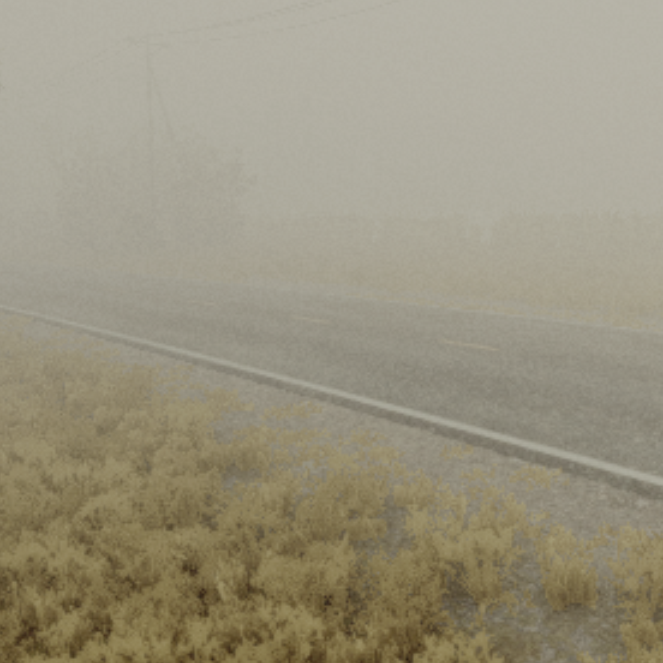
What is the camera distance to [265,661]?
5672mm

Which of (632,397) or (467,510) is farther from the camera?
(632,397)

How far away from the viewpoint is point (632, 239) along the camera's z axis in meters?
30.1

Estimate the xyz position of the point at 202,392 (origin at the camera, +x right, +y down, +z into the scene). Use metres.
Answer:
(-2.42, 1.15, 14.18)

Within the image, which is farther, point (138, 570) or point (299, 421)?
point (299, 421)

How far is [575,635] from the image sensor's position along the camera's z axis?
6381 millimetres

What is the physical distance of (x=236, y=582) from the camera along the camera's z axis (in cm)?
740

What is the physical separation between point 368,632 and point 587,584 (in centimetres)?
197

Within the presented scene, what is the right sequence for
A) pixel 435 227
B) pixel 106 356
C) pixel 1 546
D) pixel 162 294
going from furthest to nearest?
pixel 435 227
pixel 162 294
pixel 106 356
pixel 1 546

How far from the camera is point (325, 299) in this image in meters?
22.8

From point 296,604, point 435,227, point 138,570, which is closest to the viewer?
point 296,604

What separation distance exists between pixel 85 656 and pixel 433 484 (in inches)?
188

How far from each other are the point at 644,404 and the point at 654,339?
4620 millimetres

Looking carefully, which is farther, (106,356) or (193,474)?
(106,356)

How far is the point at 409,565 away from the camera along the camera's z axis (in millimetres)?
6681

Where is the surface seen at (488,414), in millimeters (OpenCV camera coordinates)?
(2287, 1229, 11445)

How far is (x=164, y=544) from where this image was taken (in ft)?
26.6

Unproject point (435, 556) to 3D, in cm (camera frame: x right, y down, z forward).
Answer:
(96, 210, 725)

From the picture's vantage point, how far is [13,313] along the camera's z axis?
965 inches

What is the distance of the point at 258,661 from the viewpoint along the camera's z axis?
5947 millimetres
